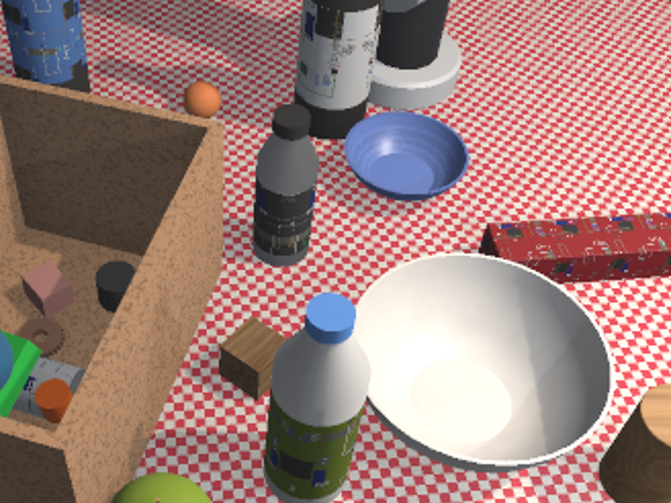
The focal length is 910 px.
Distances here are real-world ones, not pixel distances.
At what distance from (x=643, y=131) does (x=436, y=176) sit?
0.241m

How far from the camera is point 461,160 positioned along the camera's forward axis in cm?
91.1

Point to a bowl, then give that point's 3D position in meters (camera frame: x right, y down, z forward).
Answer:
(483, 362), at (0.122, 0.093, 0.775)

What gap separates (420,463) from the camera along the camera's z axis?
709mm

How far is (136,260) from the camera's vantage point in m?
0.814

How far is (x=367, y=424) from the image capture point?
2.386 ft

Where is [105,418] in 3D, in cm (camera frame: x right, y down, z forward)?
(-14.5, 10.6, 56.0)

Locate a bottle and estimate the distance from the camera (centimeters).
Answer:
(316, 405), 57.1 centimeters

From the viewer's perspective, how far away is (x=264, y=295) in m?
0.806

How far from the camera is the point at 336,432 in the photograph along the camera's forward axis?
0.596m

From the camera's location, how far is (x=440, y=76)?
986 millimetres

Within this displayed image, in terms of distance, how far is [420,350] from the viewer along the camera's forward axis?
0.773 m

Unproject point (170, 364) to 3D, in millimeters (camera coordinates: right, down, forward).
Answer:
(-129, 90, 706)

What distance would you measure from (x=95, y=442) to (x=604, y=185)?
600mm
